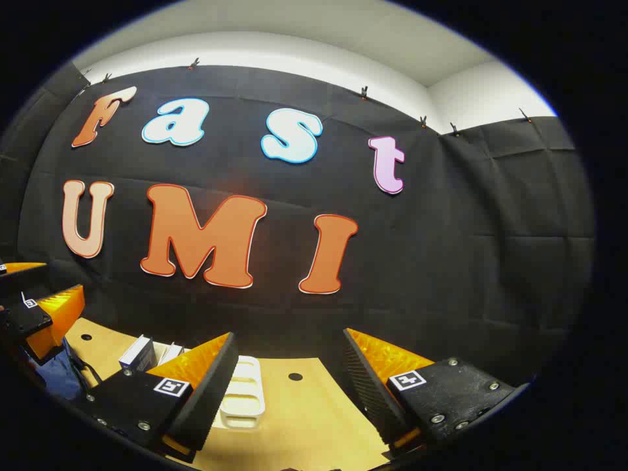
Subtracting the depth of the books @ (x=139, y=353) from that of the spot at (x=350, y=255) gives 39.8 cm.
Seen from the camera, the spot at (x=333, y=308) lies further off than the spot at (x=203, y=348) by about 56.3 cm.
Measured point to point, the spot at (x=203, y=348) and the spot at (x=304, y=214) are 52.1 cm apart.
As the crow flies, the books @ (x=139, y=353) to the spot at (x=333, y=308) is 59.2 cm.
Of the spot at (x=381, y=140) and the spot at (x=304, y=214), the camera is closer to the spot at (x=304, y=214).
